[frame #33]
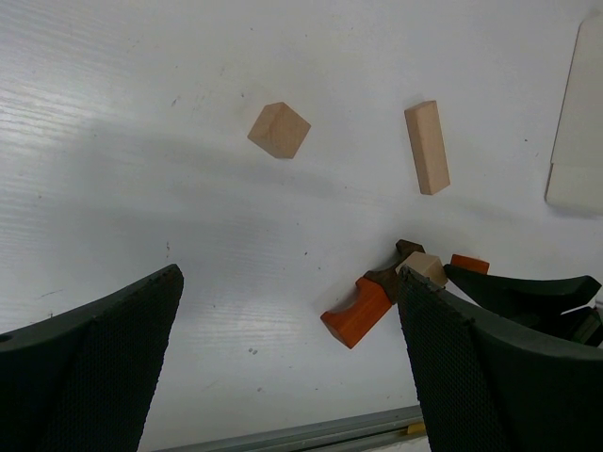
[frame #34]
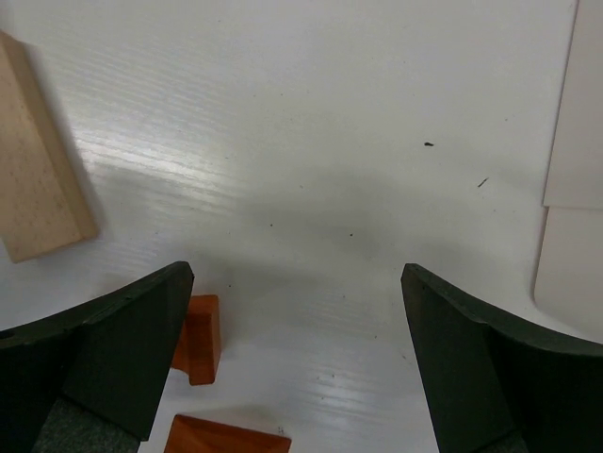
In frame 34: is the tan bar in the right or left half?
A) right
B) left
B

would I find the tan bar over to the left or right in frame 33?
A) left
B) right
B

